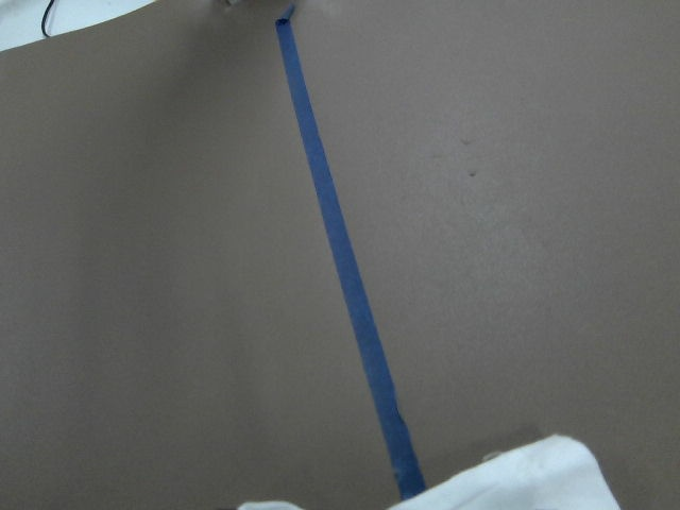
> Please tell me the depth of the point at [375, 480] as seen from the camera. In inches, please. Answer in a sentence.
From where the picture was taken, the point at [375, 480] is about 7.3 in away.
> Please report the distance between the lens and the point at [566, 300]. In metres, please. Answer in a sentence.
The distance from the camera to the point at [566, 300] is 0.210 m.
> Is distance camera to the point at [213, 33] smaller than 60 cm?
Yes
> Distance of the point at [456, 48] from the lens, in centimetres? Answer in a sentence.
The range from the camera to the point at [456, 48] is 29.6 cm.
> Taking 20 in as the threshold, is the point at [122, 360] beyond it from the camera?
No
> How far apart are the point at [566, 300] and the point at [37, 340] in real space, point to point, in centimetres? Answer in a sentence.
The Euclidean distance from the point at [566, 300] to the point at [37, 340] measures 24.5 cm.
